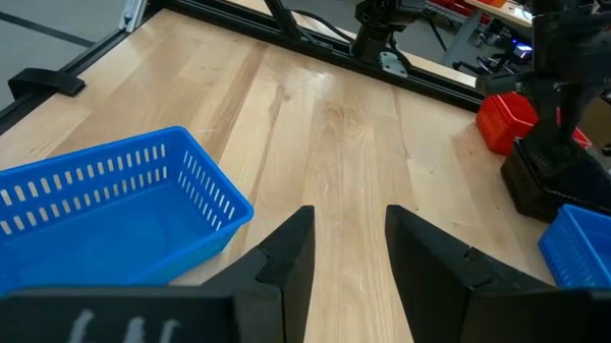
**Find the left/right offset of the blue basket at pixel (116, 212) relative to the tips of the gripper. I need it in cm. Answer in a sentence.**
The left/right gap between the gripper fingers and the blue basket at pixel (116, 212) measures 18 cm to the left.

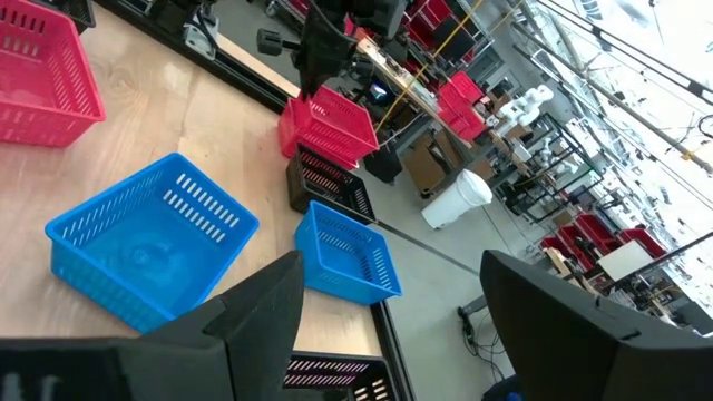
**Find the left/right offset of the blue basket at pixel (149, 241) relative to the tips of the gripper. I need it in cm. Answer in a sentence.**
The left/right gap between the gripper fingers and the blue basket at pixel (149, 241) measures 21 cm to the left.

